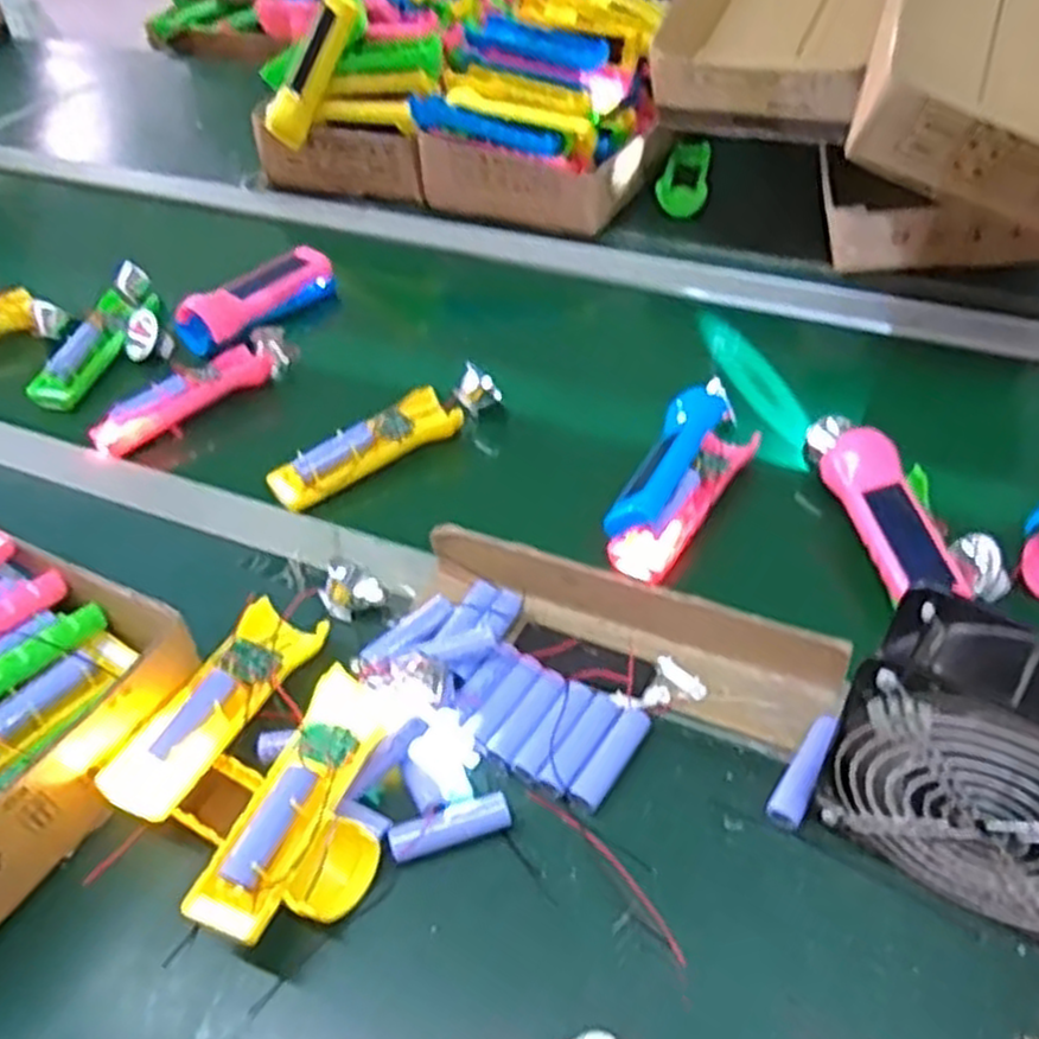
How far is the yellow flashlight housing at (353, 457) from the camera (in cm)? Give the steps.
Endpoints: (273, 497), (456, 405)
Actual size ≈ 16.2 cm
Size in pixels = √((456 − 273)² + (497 − 405)²) = 205 px
Focal length ≈ 890 px
Distance = focal length × actual size ÷ size in pixels = 890 × 16.2 ÷ 205 = 70.3 cm
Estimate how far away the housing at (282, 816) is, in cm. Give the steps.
Endpoints: (375, 691), (222, 936)
Actual size ≈ 15.2 cm
Size in pixels = √((375 − 222)² + (936 − 691)²) = 289 px
Distance = focal length × actual size ÷ size in pixels = 890 × 15.2 ÷ 289 = 46.8 cm
